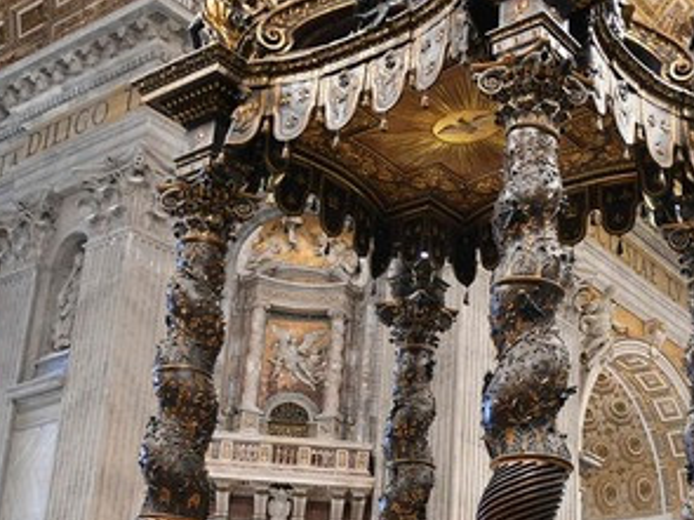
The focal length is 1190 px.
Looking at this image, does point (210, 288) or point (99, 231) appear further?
point (99, 231)

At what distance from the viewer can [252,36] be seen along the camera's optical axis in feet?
24.1

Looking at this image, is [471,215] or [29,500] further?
[29,500]

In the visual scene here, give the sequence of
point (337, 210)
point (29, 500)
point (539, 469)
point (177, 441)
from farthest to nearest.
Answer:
point (29, 500) > point (337, 210) > point (177, 441) > point (539, 469)

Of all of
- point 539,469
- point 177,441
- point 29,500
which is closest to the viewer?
point 539,469

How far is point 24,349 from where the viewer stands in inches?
534

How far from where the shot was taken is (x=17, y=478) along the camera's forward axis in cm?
1293

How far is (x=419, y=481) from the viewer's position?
24.8 feet

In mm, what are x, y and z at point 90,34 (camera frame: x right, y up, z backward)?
(-2937, 2578, -14359)

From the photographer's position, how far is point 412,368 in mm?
7863

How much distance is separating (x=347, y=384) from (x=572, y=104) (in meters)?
8.15

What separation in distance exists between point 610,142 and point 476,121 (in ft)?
2.67

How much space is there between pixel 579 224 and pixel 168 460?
10.4ft

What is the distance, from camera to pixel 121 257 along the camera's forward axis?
41.9 feet

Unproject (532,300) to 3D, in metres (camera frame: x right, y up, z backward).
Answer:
(0.85, -0.18, -5.39)

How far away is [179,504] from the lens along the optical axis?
6379 millimetres

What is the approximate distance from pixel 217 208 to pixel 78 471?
5.63 m

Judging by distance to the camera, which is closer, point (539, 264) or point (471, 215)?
point (539, 264)

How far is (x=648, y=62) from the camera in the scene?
281 inches

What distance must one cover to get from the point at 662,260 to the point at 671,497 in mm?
3572

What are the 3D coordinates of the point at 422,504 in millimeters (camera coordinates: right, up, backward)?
(481, -1569, -7528)

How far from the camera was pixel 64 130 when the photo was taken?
14540 millimetres

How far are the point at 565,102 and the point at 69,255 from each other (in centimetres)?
915
